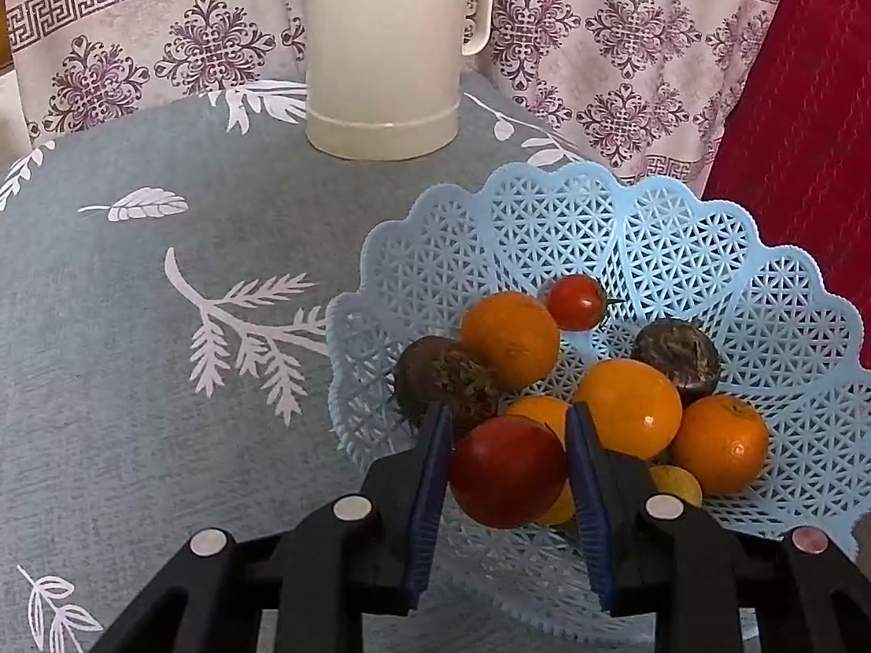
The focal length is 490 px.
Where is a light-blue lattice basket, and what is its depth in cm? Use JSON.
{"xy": [668, 207], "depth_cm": 24.0}
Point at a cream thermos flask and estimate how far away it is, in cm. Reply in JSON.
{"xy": [393, 18], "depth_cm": 27.7}
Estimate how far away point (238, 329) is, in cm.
20.5
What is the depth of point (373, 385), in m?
0.150
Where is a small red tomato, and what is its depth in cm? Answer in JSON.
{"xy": [575, 301], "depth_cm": 21.7}
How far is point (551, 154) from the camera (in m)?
0.347
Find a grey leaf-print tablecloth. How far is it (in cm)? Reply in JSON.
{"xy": [117, 372], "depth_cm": 17.5}
